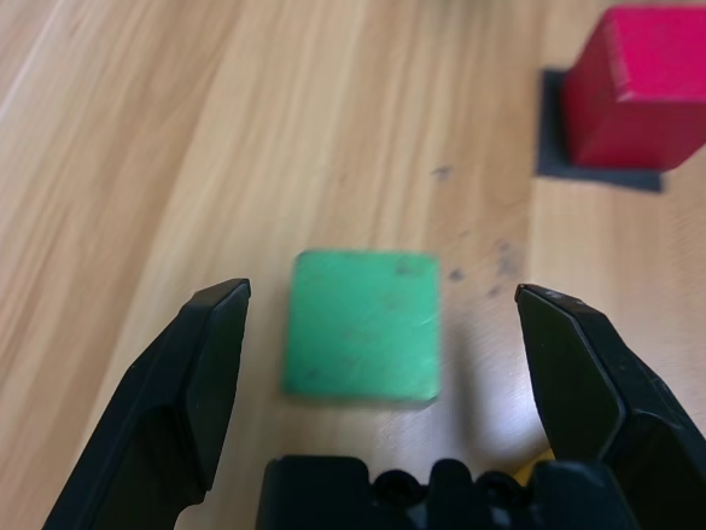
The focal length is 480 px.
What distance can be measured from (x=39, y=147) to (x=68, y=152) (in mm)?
13

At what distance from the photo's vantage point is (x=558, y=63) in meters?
0.203

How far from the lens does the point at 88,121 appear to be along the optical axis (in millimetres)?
198

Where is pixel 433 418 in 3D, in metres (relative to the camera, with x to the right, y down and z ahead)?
(0.025, 0.048, 0.149)

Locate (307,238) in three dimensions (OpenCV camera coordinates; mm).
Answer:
(-17, -10, 175)

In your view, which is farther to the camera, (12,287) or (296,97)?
(296,97)

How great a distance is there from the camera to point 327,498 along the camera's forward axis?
5.9 cm

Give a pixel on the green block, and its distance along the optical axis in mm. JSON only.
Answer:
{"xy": [363, 324], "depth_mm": 121}

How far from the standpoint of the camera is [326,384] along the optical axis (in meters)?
0.116

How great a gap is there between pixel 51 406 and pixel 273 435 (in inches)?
2.91

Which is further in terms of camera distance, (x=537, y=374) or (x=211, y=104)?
(x=211, y=104)

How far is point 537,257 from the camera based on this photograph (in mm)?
169

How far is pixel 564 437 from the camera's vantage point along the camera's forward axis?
9.4 centimetres

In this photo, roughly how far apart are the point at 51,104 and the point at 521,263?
20.3cm

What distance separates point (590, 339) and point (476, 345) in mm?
69

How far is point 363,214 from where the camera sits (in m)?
0.178

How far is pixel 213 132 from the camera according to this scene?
194mm

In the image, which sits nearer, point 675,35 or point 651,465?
point 651,465
